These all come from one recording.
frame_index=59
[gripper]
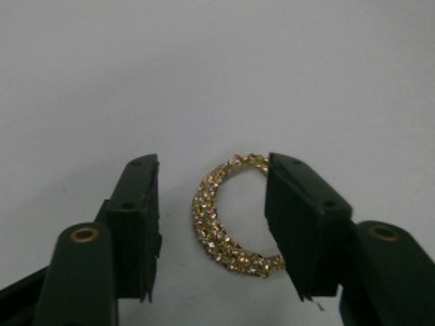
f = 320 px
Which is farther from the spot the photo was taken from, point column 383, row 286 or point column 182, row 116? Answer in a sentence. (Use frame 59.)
Depth comparison of point column 383, row 286 and point column 182, row 116: the farther is point column 182, row 116.
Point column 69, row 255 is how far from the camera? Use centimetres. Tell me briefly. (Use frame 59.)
Point column 69, row 255 sits 6 cm from the camera.
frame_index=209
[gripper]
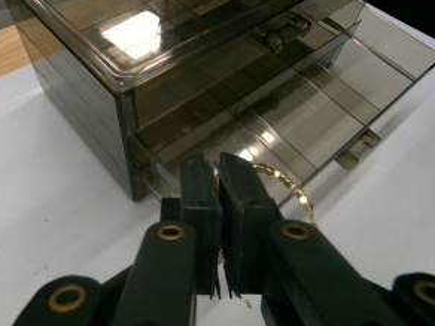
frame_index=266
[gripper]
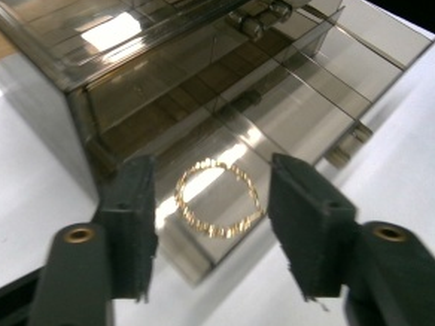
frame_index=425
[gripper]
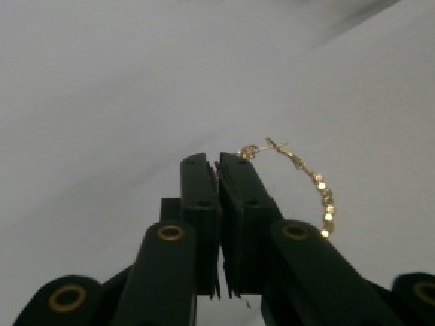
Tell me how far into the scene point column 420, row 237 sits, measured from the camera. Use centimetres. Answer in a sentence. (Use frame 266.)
The z-distance from the camera to point column 420, row 237 is 22 cm.
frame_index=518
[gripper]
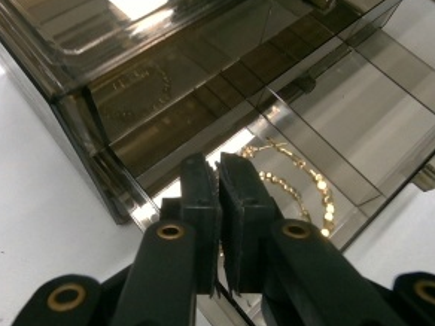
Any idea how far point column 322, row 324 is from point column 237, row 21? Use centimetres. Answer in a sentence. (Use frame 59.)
The actual distance between point column 322, row 324 and point column 237, row 21 is close to 15 cm.
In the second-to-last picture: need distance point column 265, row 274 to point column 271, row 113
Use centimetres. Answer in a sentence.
distance from point column 265, row 274 to point column 271, row 113 is roughly 12 cm
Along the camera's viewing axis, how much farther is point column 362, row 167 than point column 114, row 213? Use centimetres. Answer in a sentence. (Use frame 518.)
The extra depth of point column 362, row 167 over point column 114, row 213 is 5 cm.
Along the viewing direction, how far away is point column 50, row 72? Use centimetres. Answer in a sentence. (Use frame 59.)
The estimated depth of point column 50, row 72 from the camera is 14 cm.
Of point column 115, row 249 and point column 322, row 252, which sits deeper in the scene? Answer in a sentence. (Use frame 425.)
As for point column 115, row 249 and point column 322, row 252, the farther away is point column 115, row 249.
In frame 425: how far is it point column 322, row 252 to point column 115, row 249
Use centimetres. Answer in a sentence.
Point column 322, row 252 and point column 115, row 249 sit about 10 cm from each other.
